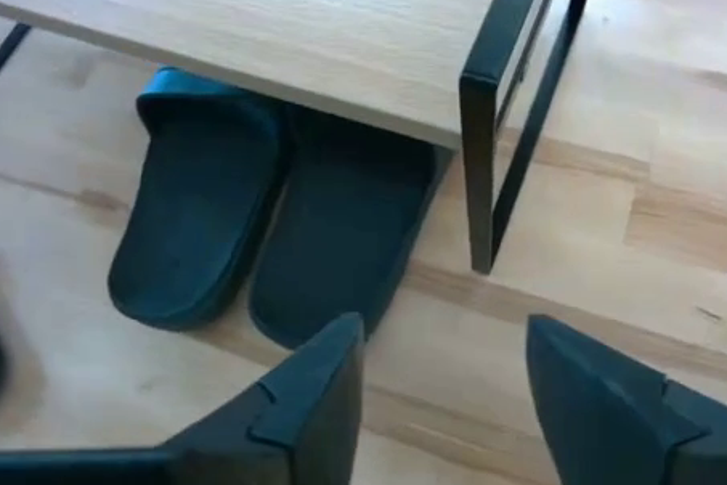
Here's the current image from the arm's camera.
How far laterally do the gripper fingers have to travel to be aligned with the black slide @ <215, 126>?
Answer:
left 13.1 cm
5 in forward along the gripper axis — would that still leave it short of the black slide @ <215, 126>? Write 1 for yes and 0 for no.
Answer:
1
